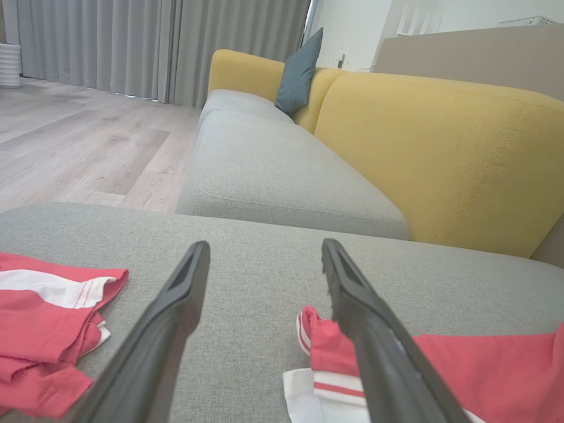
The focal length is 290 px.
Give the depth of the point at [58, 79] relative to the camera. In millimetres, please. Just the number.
3045
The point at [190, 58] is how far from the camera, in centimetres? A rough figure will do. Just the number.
324
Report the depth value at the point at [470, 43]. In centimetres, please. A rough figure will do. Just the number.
110
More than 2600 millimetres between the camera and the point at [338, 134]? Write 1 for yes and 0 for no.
0
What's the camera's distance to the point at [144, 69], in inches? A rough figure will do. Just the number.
125
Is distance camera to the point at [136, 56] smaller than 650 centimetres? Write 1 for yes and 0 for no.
1
